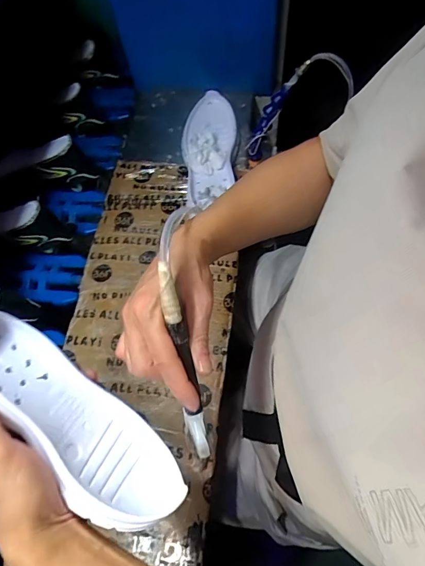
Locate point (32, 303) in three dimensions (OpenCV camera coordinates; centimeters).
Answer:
(-29.2, 3.4, 64.5)

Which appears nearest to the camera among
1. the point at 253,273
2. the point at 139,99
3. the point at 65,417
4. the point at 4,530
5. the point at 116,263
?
the point at 4,530

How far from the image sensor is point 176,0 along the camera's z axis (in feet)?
1.468

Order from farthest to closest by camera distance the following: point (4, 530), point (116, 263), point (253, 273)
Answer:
point (253, 273)
point (116, 263)
point (4, 530)

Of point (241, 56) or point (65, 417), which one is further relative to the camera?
point (241, 56)

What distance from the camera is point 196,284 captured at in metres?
0.337

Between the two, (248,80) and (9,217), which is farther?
(248,80)

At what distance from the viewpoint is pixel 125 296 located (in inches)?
24.87

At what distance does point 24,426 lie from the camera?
31.3 cm

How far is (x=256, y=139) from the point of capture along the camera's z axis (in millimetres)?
669

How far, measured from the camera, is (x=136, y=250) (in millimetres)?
661

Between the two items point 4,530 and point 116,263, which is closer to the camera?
point 4,530

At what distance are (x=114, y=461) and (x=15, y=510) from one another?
8.5cm

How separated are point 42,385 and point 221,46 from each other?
0.560 m

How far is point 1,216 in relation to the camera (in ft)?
2.208

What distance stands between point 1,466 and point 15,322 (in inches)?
4.65

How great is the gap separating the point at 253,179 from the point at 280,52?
450 millimetres

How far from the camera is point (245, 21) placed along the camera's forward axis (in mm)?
596

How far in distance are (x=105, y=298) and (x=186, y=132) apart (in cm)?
33.3

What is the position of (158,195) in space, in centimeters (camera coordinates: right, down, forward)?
(-9.6, -15.7, 70.5)

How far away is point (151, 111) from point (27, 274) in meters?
0.403

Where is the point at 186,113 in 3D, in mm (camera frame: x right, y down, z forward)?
(-51, -328, 762)

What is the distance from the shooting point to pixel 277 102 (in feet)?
2.031
